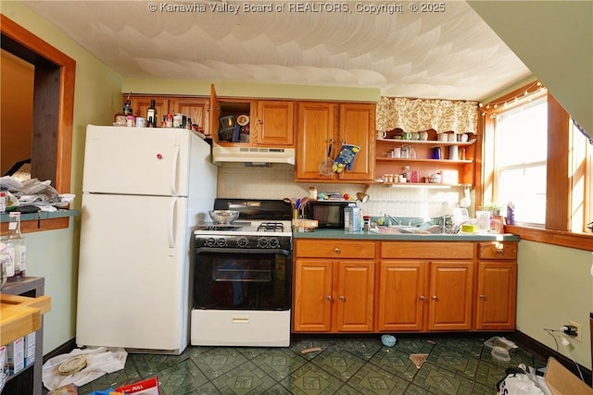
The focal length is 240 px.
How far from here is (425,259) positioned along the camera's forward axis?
210 cm

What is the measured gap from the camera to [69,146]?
5.98 feet

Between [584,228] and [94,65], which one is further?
[94,65]

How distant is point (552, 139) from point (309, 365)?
2.57 meters

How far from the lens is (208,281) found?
1.93 meters

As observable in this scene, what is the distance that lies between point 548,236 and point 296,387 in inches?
87.9

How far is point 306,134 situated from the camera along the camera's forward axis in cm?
242

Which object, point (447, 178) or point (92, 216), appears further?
point (447, 178)

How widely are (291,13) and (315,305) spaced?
218cm

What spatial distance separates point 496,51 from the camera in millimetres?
1800

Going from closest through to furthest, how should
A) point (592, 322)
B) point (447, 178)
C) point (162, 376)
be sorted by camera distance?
point (592, 322)
point (162, 376)
point (447, 178)

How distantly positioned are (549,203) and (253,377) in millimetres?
2607

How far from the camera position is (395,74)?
2.19 meters

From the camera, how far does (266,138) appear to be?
7.91ft

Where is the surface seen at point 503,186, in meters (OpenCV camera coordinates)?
(2.15, -0.12, 2.48)

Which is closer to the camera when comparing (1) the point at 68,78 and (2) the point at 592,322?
(2) the point at 592,322

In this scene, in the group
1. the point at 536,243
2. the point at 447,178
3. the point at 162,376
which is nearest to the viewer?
the point at 162,376

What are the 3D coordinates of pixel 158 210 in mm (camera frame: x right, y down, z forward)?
(-1027, 97, 1782)

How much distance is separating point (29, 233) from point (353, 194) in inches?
106

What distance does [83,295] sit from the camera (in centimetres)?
178

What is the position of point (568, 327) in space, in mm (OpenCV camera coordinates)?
(1973, 941, 1732)

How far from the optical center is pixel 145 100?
238cm

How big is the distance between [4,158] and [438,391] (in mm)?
4003
